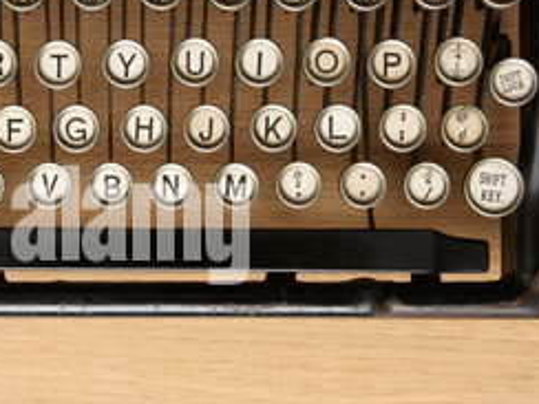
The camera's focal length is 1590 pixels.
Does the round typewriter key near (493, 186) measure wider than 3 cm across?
No
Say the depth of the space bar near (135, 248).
About 46.1 cm.
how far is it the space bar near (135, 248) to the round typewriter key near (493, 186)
About 10.5 cm.
